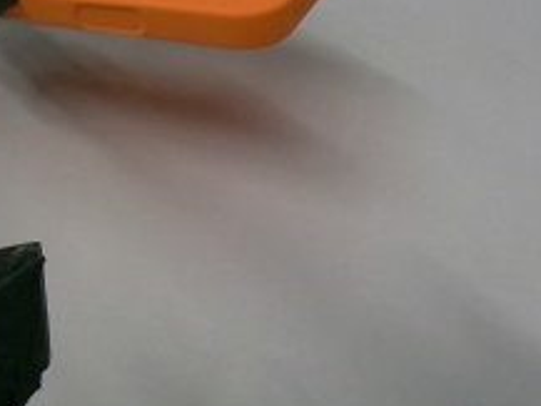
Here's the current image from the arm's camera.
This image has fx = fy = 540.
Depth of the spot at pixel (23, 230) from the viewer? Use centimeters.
19.7 centimeters
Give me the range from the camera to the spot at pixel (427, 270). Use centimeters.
17.8 centimeters
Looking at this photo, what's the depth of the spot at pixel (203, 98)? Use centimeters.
24.4 centimeters
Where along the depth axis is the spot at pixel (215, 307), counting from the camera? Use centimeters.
17.2 centimeters
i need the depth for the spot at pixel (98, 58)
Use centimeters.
26.9 centimeters
